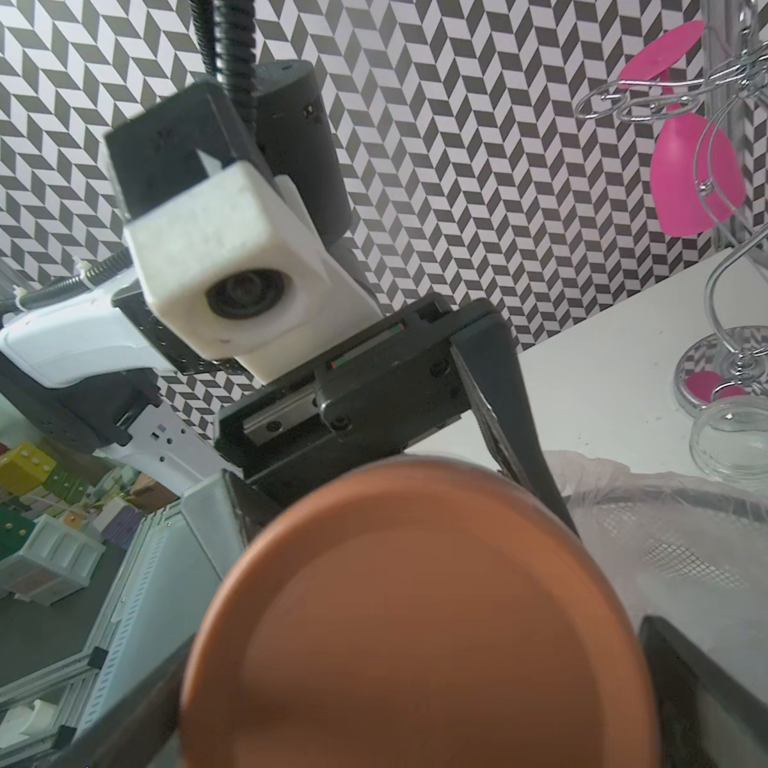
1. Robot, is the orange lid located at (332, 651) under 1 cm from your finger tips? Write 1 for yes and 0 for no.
0
